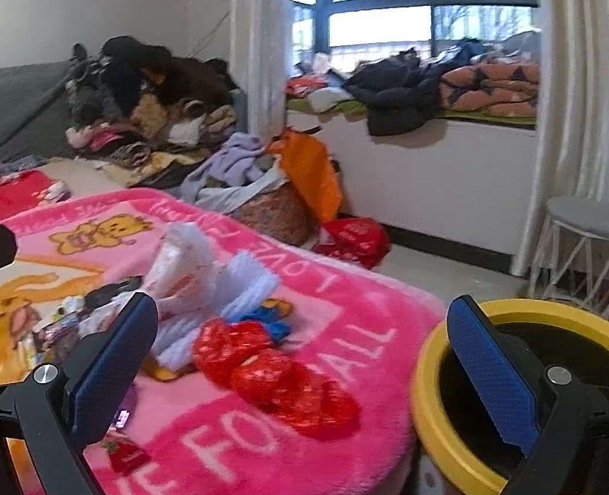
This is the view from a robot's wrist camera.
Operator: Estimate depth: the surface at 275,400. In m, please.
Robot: 0.26
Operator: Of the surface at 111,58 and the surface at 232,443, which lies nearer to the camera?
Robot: surface at 232,443
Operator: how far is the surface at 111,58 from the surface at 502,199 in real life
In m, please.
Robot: 2.02
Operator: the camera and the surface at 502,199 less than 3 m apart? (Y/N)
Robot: Y
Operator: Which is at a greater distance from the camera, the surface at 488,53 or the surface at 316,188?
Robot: surface at 316,188
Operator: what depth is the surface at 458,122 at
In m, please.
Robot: 1.37
